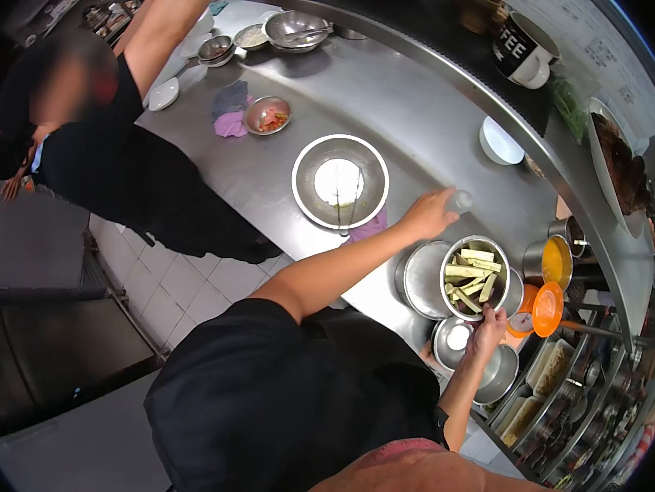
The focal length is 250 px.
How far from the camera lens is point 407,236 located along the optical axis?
428mm

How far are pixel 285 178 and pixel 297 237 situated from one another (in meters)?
0.184

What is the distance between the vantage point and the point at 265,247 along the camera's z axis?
3.998 ft

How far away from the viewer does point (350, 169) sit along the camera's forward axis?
671 millimetres

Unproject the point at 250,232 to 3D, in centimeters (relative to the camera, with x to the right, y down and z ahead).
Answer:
(-31.3, -5.4, 98.7)

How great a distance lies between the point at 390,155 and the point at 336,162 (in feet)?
0.592

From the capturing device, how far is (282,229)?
0.710 meters

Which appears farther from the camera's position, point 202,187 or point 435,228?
point 202,187

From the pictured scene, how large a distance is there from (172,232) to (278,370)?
641 mm

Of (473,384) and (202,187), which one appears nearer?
(473,384)

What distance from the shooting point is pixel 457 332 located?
64.0cm

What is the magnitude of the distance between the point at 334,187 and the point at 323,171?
0.054 metres

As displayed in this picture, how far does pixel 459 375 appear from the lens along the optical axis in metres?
0.413

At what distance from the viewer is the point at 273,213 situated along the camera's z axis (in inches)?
28.23

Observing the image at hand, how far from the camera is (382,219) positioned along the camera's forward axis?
27.12 inches

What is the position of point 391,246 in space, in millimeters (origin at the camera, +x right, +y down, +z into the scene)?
(111, 1, 427)

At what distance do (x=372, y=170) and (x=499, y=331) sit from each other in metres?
0.496

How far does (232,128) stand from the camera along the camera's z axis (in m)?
0.726

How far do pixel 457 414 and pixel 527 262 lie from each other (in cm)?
63.3

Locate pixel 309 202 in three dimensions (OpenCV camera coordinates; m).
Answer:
(-0.046, -0.111, 0.639)
